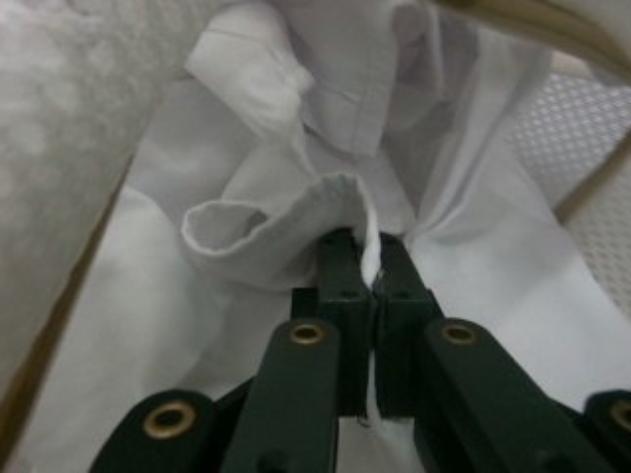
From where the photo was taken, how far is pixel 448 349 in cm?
6.8

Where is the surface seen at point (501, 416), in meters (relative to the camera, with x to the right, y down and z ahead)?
(0.024, 0.023, 0.053)

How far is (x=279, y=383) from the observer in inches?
2.40

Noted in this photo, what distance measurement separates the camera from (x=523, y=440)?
0.162 feet

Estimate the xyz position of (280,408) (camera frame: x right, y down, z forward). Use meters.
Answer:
(-0.004, 0.023, 0.056)

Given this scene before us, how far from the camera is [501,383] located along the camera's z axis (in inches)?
2.34

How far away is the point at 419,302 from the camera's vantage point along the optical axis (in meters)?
0.080

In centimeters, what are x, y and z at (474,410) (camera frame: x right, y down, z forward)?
(2.1, 2.3, 5.5)

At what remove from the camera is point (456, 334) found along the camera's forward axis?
0.074 metres

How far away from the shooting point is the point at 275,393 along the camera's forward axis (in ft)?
0.194

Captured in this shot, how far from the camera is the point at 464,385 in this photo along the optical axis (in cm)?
6.0

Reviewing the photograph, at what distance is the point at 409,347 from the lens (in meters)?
0.082
